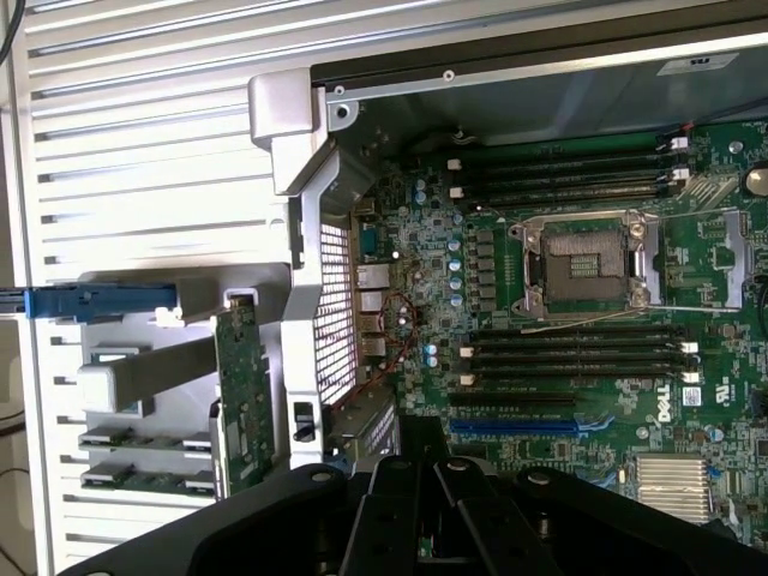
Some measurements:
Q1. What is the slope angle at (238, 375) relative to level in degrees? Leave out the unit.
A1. 90

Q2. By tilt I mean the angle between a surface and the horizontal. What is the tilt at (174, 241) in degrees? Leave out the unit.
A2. 0

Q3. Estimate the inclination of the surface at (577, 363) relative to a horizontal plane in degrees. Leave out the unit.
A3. 3

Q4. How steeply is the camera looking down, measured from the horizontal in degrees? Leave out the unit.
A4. 76

